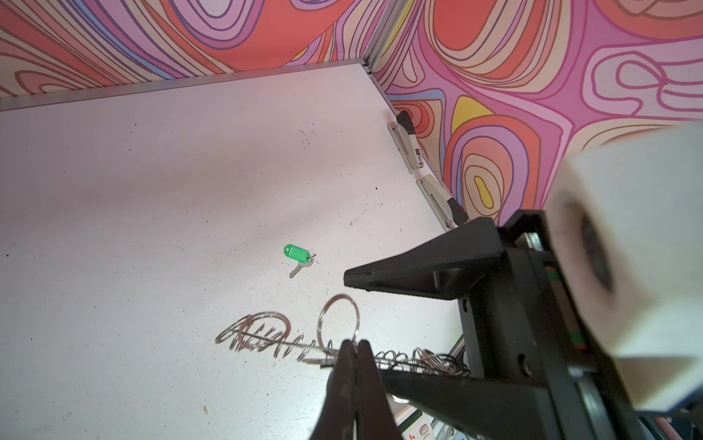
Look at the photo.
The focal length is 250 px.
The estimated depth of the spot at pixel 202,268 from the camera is 38.7 cm.
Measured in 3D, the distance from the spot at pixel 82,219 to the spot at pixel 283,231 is 27.8 cm.
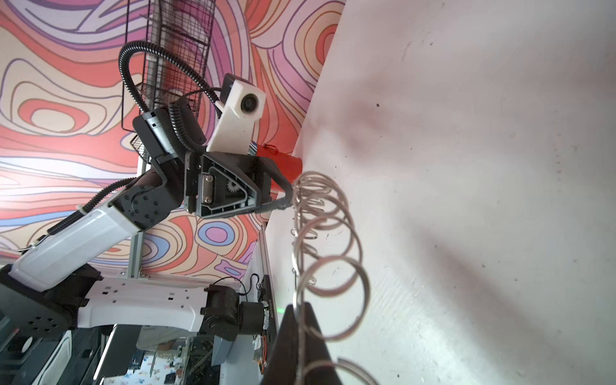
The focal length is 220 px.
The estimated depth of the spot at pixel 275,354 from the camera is 6.6 cm.
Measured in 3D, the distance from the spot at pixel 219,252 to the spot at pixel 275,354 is 76.9 cm.
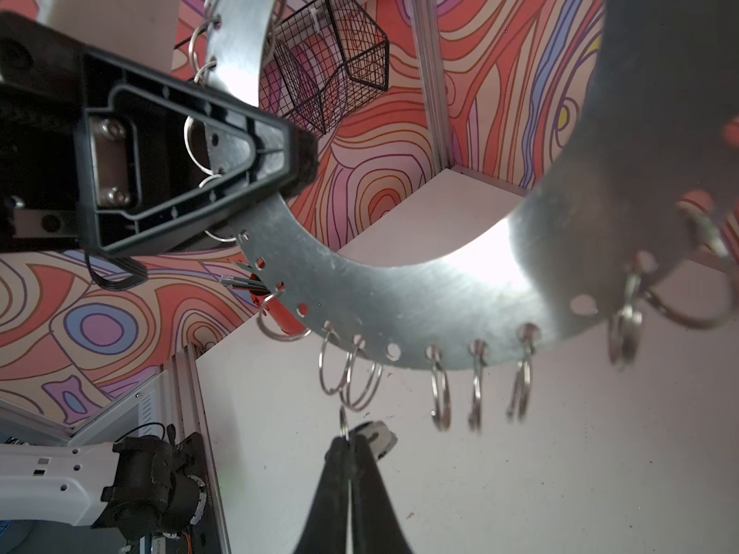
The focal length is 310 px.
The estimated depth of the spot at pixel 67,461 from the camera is 30.3 cm.
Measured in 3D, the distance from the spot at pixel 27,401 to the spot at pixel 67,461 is 37.2 cm.
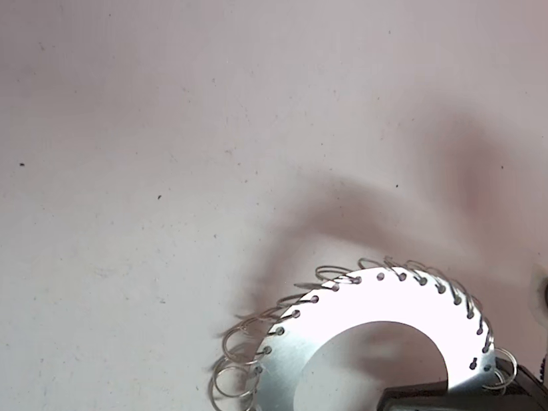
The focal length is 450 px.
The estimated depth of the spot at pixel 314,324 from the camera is 21.9 cm.
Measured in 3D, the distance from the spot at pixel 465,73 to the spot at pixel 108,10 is 26.6 cm.
